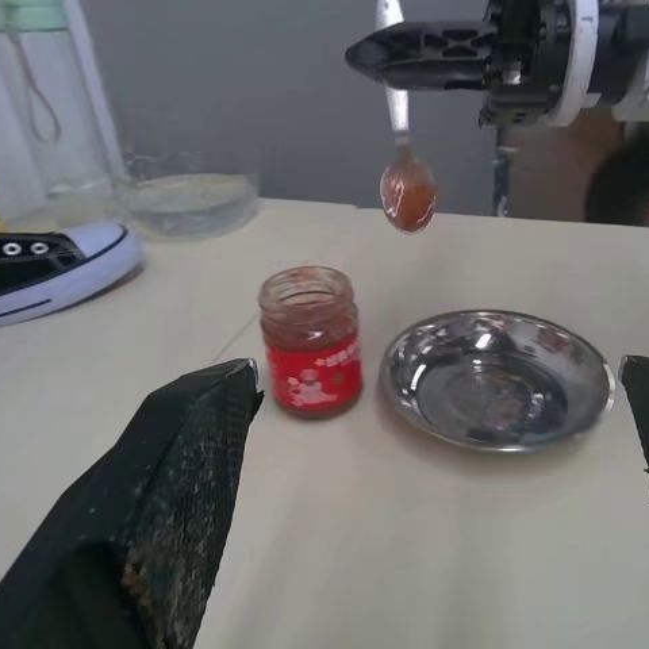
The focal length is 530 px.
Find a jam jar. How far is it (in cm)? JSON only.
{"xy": [308, 310], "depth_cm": 28.6}
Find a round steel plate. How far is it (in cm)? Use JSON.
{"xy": [498, 381], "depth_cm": 34.2}
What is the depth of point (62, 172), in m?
0.561
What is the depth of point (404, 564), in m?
0.243
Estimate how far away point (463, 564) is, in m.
0.242
